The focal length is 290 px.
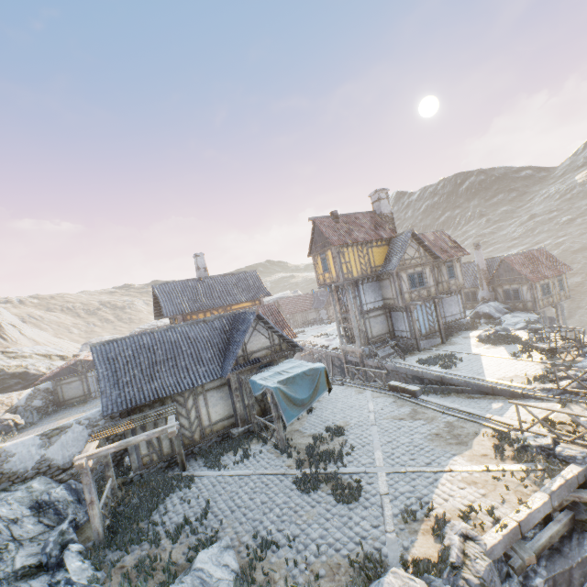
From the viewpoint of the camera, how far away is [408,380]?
833 inches

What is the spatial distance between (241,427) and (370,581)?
9.93 meters

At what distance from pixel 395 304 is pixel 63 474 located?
23.4m

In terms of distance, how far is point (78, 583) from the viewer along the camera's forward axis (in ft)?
26.3

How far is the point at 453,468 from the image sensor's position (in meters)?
9.94

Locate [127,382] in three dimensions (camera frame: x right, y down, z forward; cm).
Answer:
(-781, 420, 1377)

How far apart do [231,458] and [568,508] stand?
39.9 ft

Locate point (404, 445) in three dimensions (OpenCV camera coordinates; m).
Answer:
(4.47, 6.14, 11.88)

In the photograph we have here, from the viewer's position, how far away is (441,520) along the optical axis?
783 centimetres

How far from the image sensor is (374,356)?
23875mm

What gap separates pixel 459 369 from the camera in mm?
18641

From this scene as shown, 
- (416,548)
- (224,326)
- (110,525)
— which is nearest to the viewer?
(416,548)

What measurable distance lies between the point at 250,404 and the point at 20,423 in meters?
24.1

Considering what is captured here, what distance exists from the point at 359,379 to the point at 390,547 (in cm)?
1975

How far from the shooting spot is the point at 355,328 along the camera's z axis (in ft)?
82.7

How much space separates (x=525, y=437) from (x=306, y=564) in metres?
8.24

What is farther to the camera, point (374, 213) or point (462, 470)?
point (374, 213)

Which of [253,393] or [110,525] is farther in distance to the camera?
[253,393]

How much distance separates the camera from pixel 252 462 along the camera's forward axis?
1287 cm

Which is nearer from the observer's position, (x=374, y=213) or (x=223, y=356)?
(x=223, y=356)

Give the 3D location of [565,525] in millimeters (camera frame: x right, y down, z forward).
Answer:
(7825, 6664, 8445)

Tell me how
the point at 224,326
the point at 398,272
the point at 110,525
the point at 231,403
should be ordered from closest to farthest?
1. the point at 110,525
2. the point at 231,403
3. the point at 224,326
4. the point at 398,272

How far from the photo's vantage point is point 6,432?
79.6ft
